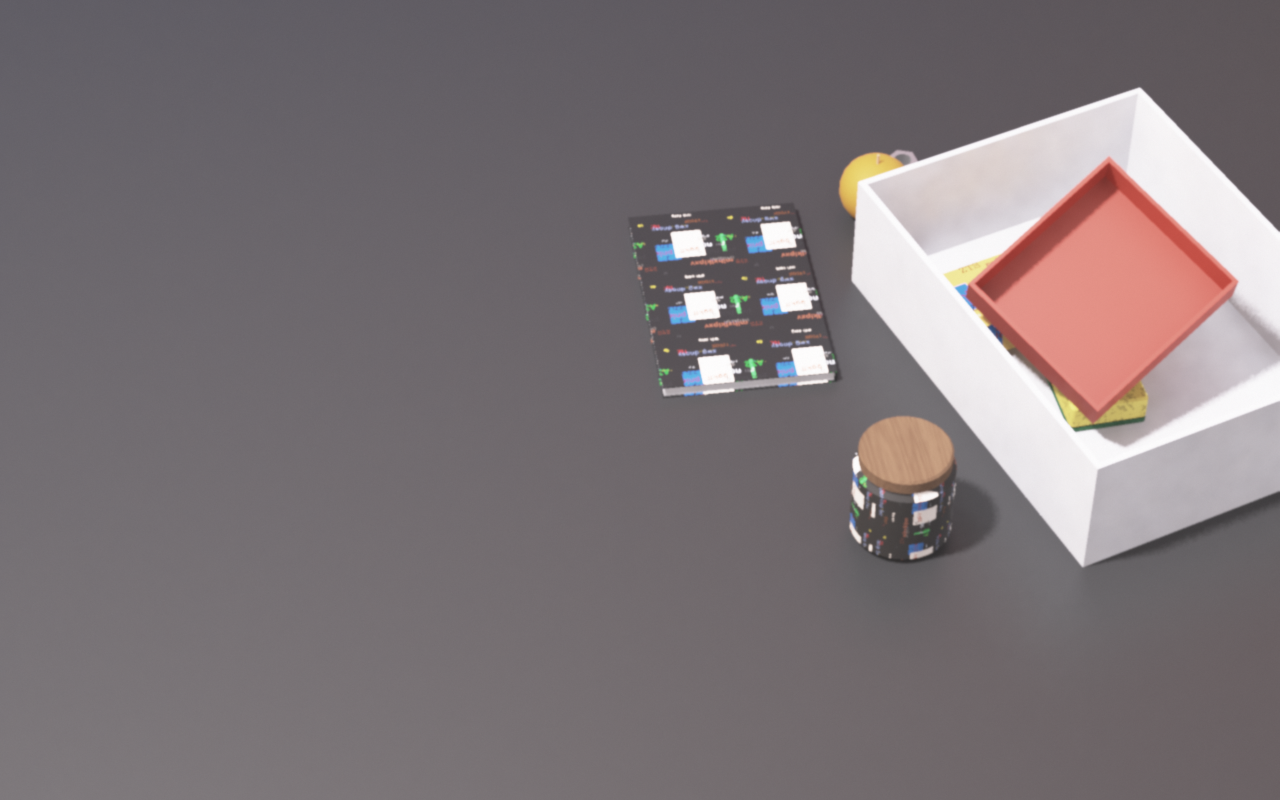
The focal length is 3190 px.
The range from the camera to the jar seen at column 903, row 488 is 2.6 m.
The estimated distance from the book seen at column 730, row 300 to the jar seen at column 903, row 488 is 0.3 m.
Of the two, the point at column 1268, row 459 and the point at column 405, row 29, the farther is the point at column 405, row 29.
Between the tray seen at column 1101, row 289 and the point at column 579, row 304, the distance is 0.5 m.
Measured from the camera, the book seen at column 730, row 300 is 2.9 m away.
